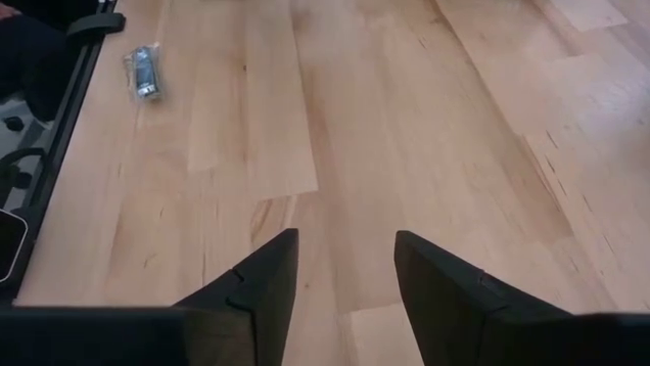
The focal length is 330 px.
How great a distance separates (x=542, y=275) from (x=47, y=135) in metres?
0.371

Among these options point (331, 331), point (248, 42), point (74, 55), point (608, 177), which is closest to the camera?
point (331, 331)

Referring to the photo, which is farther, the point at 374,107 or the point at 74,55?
the point at 74,55

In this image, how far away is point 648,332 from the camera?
0.109ft

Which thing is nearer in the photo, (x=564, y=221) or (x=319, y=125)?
(x=564, y=221)

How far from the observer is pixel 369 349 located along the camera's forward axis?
0.166 meters

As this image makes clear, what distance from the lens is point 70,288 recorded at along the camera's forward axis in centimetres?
20.0

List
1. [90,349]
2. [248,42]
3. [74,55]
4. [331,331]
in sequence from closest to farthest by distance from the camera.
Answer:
[90,349], [331,331], [248,42], [74,55]

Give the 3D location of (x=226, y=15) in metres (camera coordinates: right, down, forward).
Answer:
(-0.101, -0.170, 0.336)

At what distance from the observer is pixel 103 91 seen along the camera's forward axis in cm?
29.5

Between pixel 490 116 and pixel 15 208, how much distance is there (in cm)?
33.5

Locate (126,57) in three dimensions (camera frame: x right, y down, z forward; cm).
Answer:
(-18.9, -11.9, 31.2)

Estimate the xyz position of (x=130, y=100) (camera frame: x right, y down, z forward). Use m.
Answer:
(-0.169, -0.071, 0.284)

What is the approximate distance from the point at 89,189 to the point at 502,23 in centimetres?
35.9

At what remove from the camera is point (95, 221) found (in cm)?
22.4

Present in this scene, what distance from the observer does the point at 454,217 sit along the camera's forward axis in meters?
0.199

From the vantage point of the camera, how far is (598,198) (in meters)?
0.195

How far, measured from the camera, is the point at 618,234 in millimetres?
183

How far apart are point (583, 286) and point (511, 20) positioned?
228 millimetres

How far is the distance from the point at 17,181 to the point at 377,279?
0.256 m

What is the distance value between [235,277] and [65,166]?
10.19 inches

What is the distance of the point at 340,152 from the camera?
0.232 m

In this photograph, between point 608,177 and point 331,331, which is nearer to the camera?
point 331,331
